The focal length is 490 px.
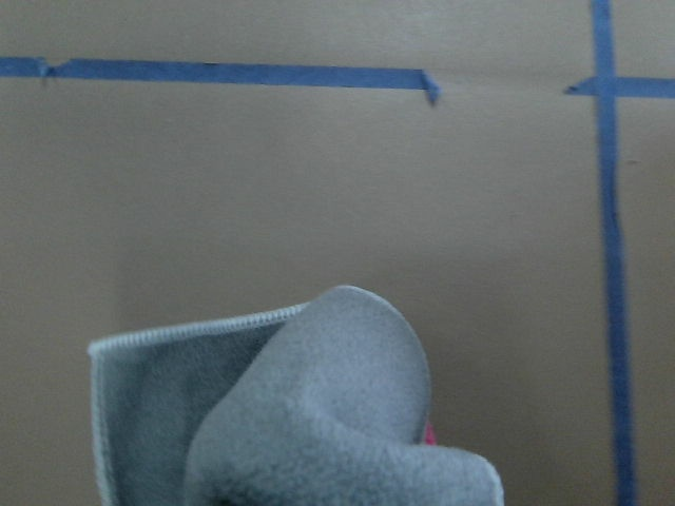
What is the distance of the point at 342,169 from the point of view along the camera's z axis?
0.754ft

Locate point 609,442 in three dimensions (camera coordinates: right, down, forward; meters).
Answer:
(0.122, 0.086, 0.219)

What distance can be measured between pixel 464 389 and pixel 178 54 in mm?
207

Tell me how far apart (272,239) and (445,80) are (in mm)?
113

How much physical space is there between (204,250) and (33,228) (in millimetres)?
80

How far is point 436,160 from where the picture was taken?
0.757 ft

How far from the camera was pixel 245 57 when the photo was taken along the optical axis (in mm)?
235

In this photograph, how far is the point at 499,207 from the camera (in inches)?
9.02

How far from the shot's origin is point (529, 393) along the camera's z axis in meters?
0.221

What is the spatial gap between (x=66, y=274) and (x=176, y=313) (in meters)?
0.054

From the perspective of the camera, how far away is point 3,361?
0.220m

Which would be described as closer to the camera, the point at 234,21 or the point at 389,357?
the point at 389,357

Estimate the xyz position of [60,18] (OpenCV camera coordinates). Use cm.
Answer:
(-13.5, -11.3, 23.5)

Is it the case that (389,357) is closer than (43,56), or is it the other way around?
(389,357)

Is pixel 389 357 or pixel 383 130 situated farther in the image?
pixel 383 130

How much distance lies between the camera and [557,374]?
0.222 m

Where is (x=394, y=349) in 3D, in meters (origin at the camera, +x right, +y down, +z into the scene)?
(0.020, 0.034, 0.171)

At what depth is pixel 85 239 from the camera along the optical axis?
0.739 feet

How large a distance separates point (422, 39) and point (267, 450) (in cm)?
20.0

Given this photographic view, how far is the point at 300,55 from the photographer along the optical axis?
0.235 metres

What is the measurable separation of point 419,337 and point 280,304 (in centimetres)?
6.6
